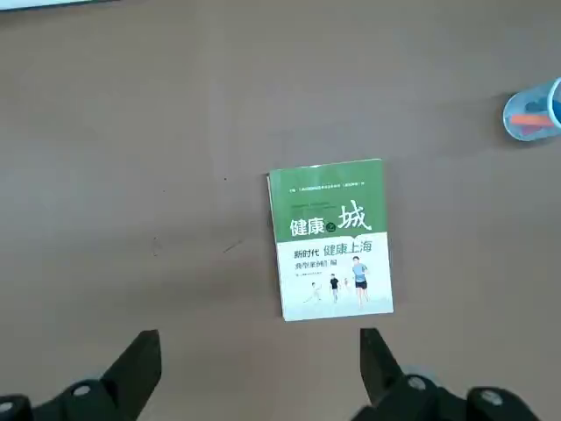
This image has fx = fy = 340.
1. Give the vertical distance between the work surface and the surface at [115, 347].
0.0 centimetres.
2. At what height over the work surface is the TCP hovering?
41.3 centimetres.
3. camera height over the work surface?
56.4 centimetres.
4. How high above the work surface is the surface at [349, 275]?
4.0 centimetres.
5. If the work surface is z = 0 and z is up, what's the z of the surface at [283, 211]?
4.2 centimetres.
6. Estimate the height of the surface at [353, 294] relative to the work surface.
4.0 centimetres.
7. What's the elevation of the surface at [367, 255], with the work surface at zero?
4.1 centimetres.
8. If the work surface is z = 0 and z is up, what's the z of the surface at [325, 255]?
4.1 centimetres.
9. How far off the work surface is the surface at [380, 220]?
4.2 centimetres.
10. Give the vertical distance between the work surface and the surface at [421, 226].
0.0 centimetres.
